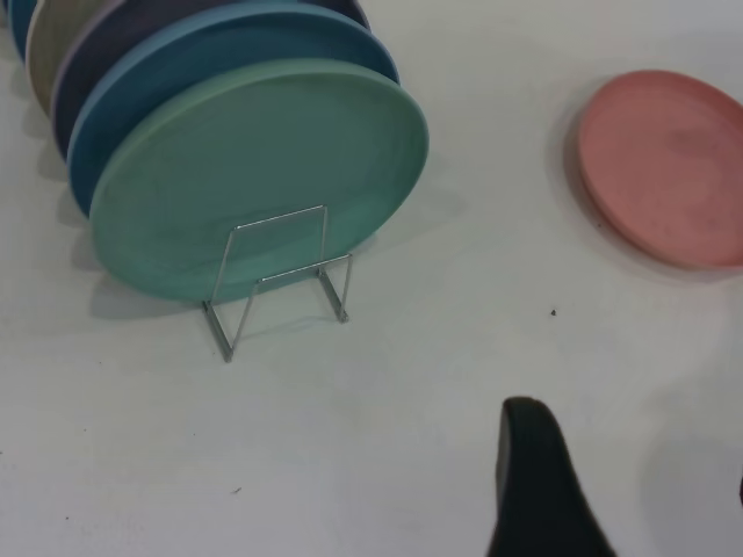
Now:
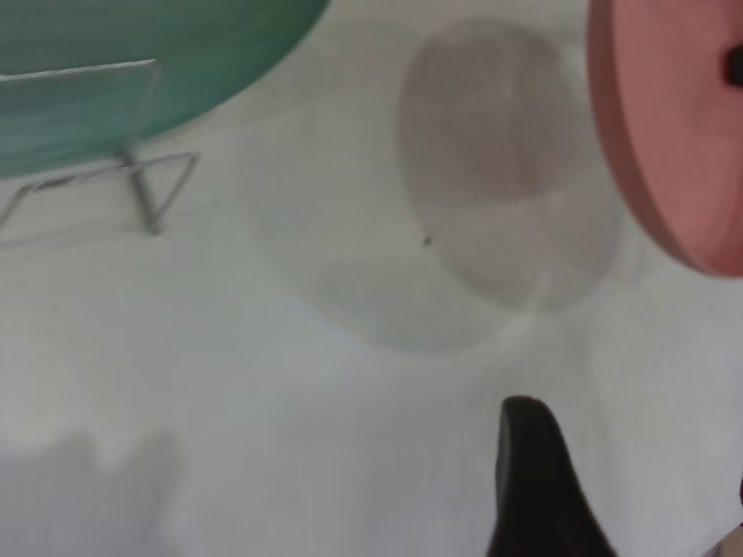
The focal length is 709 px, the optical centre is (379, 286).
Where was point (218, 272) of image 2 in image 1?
[387, 345]
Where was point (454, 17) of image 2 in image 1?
[558, 145]
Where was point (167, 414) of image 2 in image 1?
[358, 443]
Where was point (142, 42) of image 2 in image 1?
[319, 199]
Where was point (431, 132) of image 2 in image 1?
[546, 231]
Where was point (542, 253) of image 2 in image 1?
[665, 314]
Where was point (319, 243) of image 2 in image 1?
[461, 320]
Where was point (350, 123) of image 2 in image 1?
[477, 233]
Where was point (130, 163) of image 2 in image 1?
[325, 279]
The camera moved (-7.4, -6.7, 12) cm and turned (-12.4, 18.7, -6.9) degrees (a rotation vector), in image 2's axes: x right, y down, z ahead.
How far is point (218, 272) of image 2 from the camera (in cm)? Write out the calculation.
Same point in image 1: (387, 345)
Lens distortion: small
Without the rotation = (387, 345) rotated by (12.4, -18.7, 6.9) degrees = (149, 175)
Parallax in y = 175 - 272 = -97 px
Pixels from centre = 175 - 286 = -111 px
Depth = (focal length × move down - pixels from centre × move ahead) / parallax = (709 × (-6.7) - (-111) × 12) / (-97) = (-4750.3 - (-1332)) / (-97) = -3418.3 / (-97) = 35.2 cm
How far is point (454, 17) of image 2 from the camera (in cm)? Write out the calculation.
Same point in image 1: (558, 145)
Lens distortion: small
Without the rotation = (558, 145) rotated by (12.4, -18.7, 6.9) degrees = (352, -8)
Parallax in x = 352 - 454 = -102 px
Pixels from centre = 352 - 379 = -27 px
Depth = (focal length × move right - pixels from centre × move ahead) / parallax = (709 × (-7.4) - (-27) × 12) / (-102) = (-5246.6 - (-324)) / (-102) = -4922.6 / (-102) = 48.3 cm
